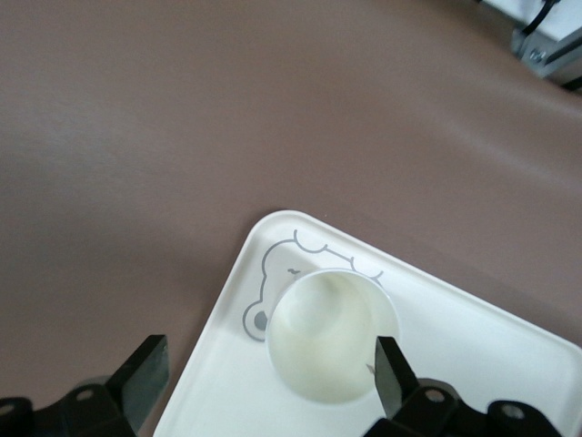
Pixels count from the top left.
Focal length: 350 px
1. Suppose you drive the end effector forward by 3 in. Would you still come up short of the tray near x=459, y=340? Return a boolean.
True
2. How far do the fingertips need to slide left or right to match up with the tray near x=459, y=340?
Right 6 in.
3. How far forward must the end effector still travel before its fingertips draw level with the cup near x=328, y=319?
4 in.
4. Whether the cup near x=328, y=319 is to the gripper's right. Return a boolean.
True
